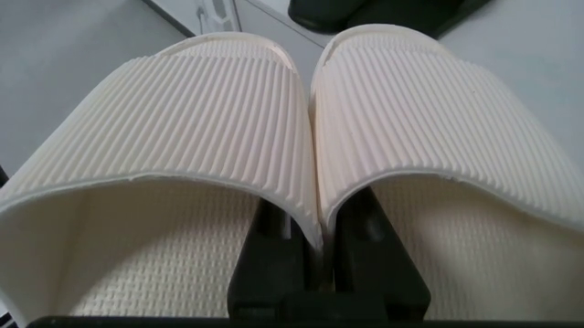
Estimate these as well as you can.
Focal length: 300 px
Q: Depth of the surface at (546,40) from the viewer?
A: 13.3 inches
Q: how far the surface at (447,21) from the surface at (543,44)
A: 4.2 inches
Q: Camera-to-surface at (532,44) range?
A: 13.5 inches
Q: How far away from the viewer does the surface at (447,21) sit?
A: 14.8 inches
